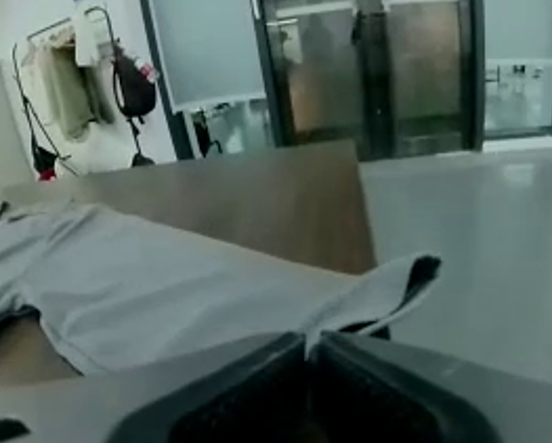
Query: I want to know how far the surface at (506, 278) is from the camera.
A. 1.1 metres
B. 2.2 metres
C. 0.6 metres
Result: A
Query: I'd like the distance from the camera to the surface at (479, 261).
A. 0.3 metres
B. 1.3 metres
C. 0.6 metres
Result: B
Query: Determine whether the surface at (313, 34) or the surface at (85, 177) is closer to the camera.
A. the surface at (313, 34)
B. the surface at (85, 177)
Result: B
